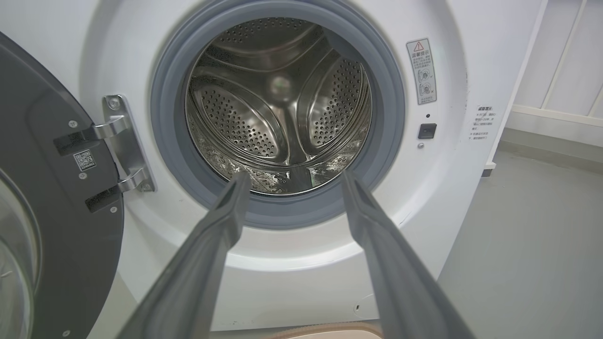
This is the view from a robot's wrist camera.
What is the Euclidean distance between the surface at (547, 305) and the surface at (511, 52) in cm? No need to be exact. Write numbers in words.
Seventy centimetres
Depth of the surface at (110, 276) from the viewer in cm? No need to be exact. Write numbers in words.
Thirty centimetres
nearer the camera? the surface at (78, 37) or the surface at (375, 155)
The surface at (78, 37)
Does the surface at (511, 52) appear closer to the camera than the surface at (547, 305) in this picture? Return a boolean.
True
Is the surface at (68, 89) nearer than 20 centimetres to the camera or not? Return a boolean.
False
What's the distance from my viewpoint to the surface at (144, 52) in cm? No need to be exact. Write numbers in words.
Twenty-six centimetres
